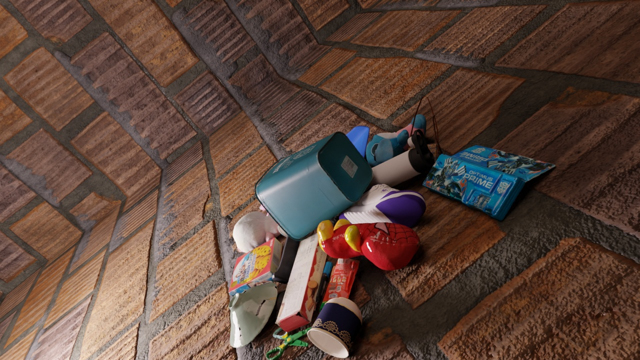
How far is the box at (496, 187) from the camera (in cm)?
98.8
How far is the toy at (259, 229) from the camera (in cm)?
137.9
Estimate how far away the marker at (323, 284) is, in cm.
105.3
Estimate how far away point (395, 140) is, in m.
1.235
